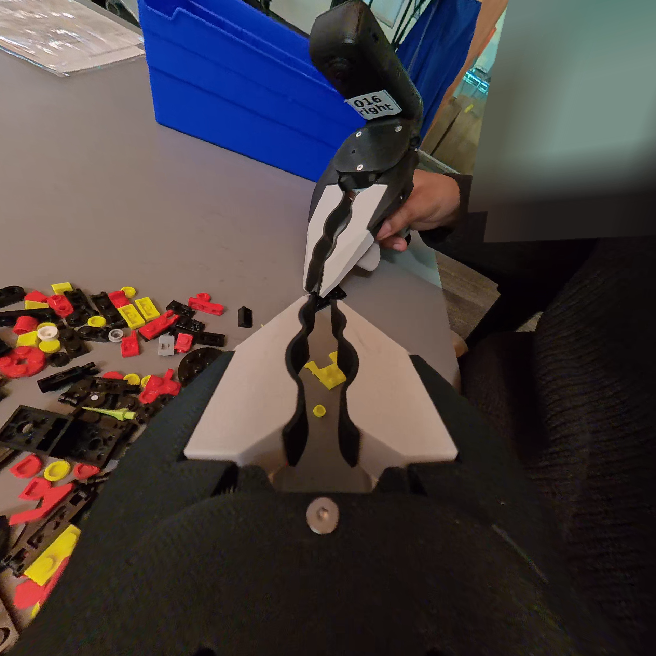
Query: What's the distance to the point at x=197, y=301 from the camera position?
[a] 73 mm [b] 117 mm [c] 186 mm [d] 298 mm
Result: [c]
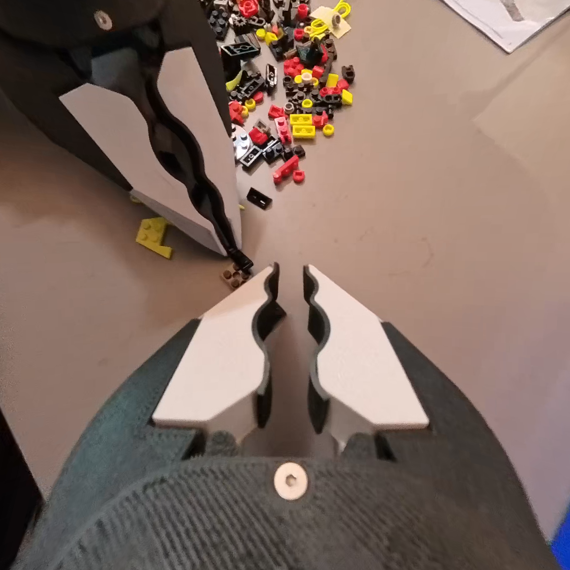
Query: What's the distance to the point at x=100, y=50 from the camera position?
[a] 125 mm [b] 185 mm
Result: [a]
